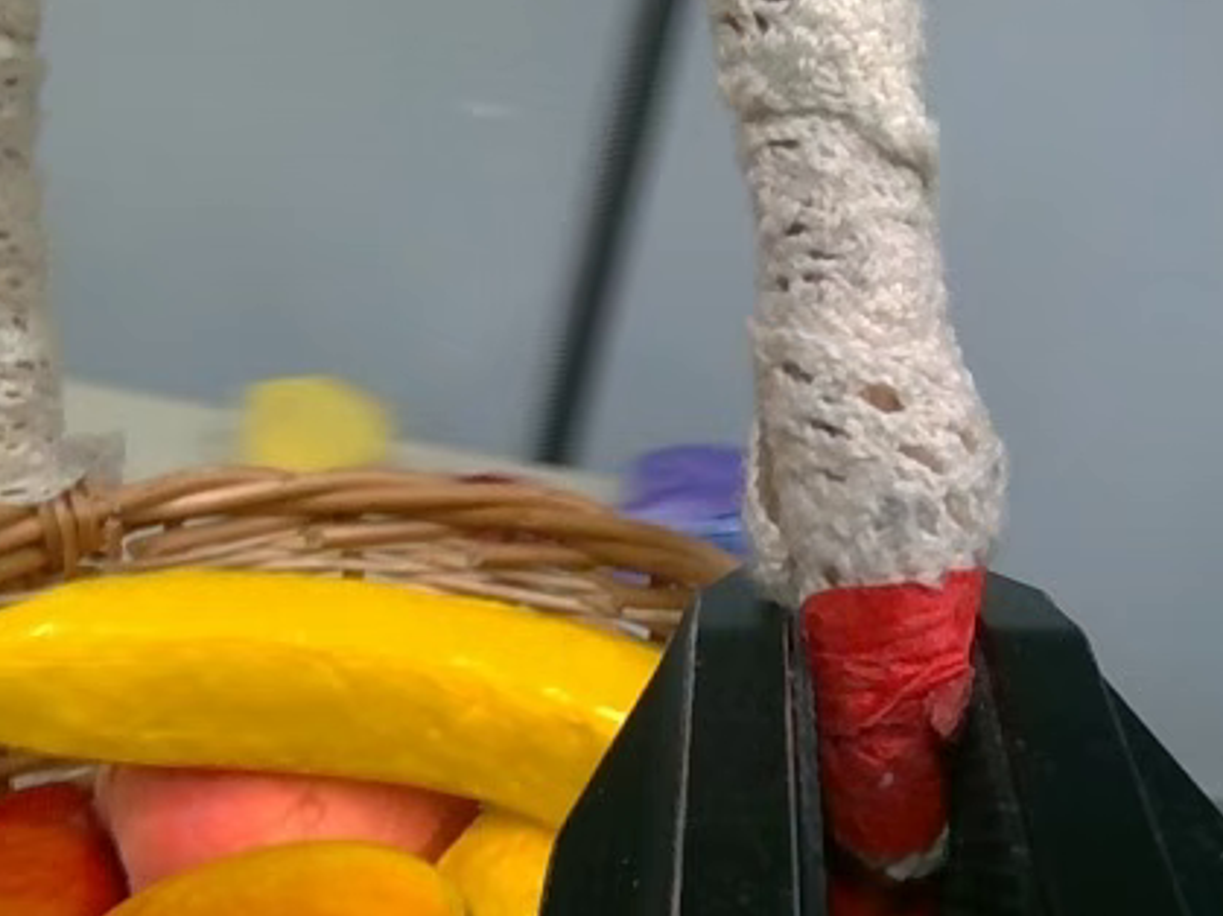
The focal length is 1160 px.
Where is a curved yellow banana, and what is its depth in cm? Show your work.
Position in the image: (191, 666)
Opposite edges: (258, 768), (285, 575)
Apparent span = √((285 - 258)² + (768 - 575)²) = 195 px
Actual span ≈ 3.3 cm
Depth = focal length · actual span / apparent span = 1160 · 3.3 / 195 = 19.6 cm
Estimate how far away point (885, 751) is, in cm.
7.5
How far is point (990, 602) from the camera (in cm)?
8.2
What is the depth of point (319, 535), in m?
0.227
